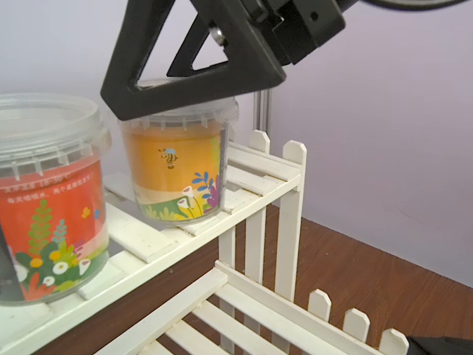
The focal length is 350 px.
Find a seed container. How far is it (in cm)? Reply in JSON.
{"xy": [176, 175], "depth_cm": 18.3}
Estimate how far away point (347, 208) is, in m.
0.748
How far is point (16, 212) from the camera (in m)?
0.124
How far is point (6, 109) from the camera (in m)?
0.138
